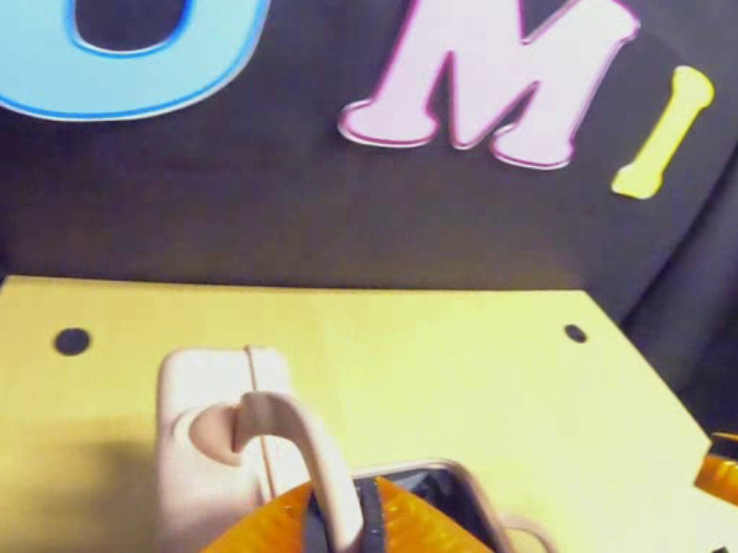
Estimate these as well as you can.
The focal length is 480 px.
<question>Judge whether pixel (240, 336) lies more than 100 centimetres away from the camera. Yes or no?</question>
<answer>no</answer>
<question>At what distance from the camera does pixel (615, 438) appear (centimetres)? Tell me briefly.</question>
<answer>Depth: 63.3 centimetres.</answer>
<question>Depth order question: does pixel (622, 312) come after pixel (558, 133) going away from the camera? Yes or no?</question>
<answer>yes</answer>
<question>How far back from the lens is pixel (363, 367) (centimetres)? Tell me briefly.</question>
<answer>Depth: 67.1 centimetres.</answer>
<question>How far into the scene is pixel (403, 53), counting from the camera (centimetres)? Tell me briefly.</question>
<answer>That's 46.5 centimetres.</answer>
